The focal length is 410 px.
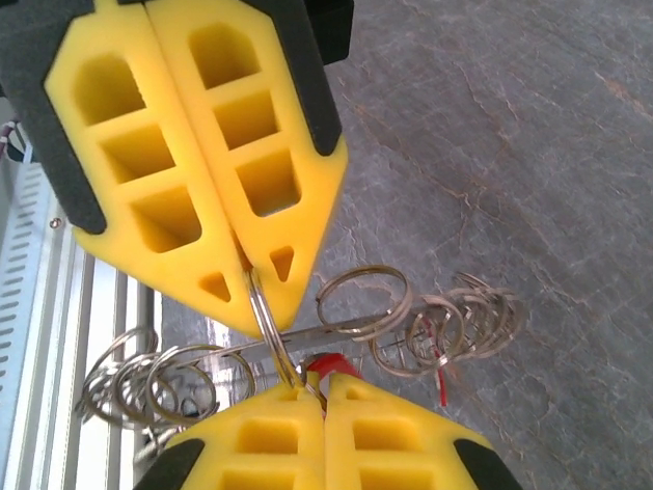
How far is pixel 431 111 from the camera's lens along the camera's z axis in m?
0.348

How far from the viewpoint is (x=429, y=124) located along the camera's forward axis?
342mm

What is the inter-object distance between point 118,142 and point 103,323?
0.282m

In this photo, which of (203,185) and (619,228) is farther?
(619,228)

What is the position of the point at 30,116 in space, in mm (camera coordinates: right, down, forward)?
(-50, -22, 68)

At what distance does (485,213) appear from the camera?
11.69 inches

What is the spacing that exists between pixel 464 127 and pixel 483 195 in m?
0.068

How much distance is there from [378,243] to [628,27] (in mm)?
305

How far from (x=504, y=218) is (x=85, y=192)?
0.281m

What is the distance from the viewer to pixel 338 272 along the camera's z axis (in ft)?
0.964

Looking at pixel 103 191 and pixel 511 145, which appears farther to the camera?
pixel 511 145

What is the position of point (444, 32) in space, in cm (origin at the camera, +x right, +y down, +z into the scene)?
(11.5, -20.6, 38.9)

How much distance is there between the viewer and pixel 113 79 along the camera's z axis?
0.237 feet

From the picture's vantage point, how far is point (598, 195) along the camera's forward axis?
289 mm

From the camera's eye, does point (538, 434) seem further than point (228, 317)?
Yes

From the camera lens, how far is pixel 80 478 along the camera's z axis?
259 mm

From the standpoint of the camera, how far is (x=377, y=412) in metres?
0.072

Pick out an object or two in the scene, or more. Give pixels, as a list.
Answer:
- small split ring [264, 314]
- red tag [326, 365]
- keyring [345, 327]
